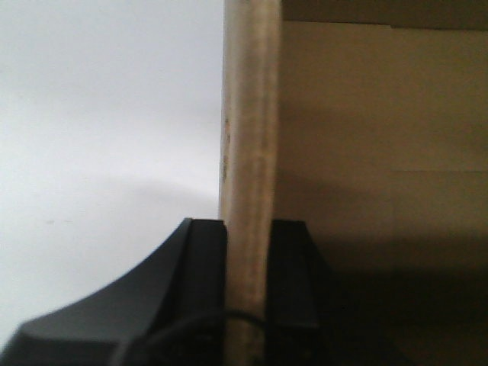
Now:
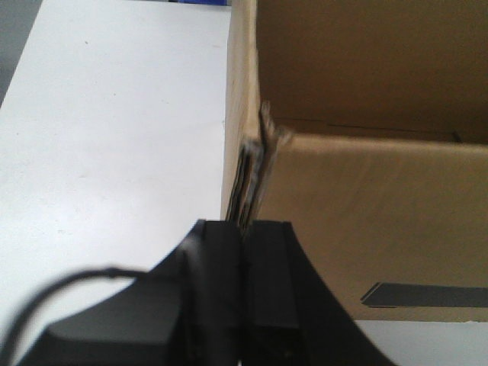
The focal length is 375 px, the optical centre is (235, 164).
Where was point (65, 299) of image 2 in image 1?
out of view
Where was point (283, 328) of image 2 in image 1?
on the gripper
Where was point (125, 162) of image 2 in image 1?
[60, 58]
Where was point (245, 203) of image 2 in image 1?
moved
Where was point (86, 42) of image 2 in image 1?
out of view
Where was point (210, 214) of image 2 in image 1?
[147, 120]
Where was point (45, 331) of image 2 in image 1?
on the gripper
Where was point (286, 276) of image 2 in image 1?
on the gripper
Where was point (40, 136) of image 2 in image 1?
out of view
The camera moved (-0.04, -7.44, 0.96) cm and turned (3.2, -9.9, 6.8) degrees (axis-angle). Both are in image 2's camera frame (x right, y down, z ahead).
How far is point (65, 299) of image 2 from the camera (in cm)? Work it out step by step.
Match in image 1: out of view, so can't triangulate
Depth by eye ≈ 36.3 cm
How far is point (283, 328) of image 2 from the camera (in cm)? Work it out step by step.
Match in image 1: it moves with the camera, so can't triangulate
Depth by eye ≈ 7.0 cm
